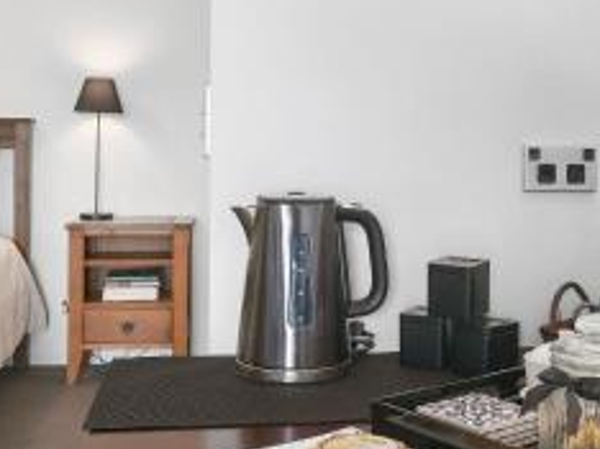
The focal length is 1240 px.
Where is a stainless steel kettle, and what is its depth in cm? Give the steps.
Pixel: (303, 288)
Endpoints: (296, 381), (314, 196)
Apparent span = sqrt((314 - 296)^2 + (381 - 196)^2) = 186 px
True span: about 21.8 cm
Distance from the camera = focal length * true span / apparent span = 1240 * 21.8 / 186 = 145.3 cm
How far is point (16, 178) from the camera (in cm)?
429.0
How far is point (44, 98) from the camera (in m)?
4.372
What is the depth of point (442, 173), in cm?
169.0
